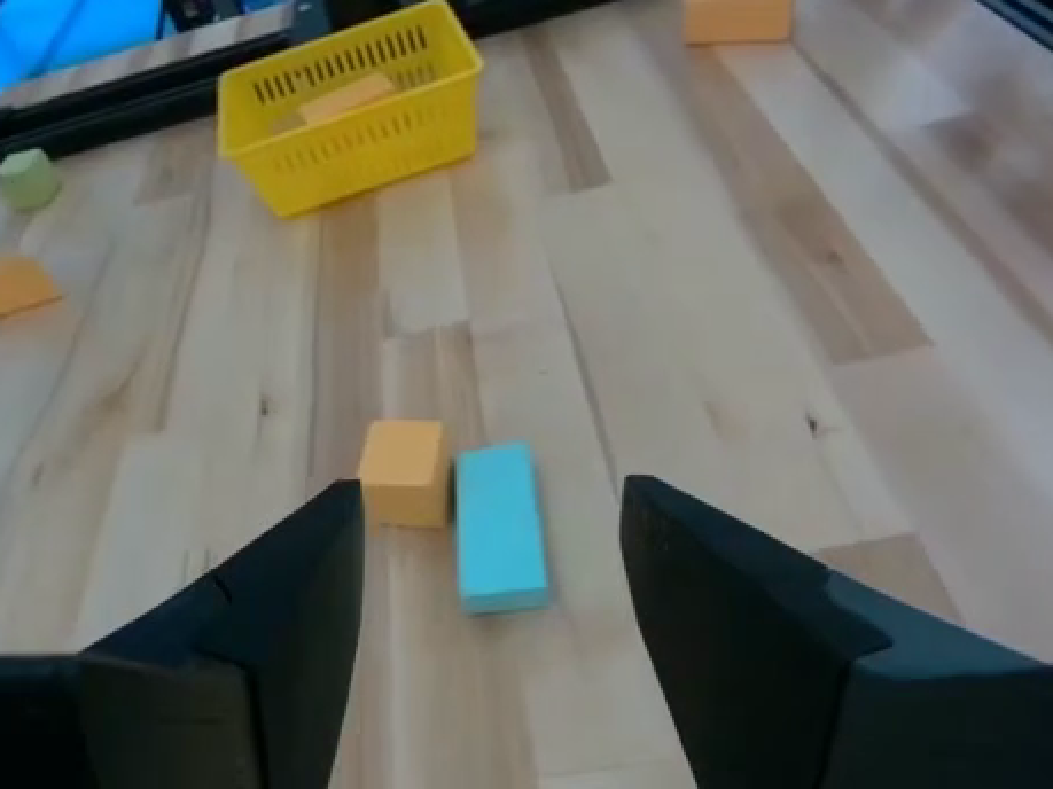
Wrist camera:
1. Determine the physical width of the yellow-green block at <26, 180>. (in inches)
Approx. 1.7 in.
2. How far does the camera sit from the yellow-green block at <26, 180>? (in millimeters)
Approx. 535 mm.
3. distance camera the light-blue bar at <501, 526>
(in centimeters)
Approx. 26.2 cm.
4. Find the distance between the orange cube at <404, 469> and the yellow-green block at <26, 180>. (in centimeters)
Approx. 42.5 cm.
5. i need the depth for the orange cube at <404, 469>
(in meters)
Approx. 0.271 m.
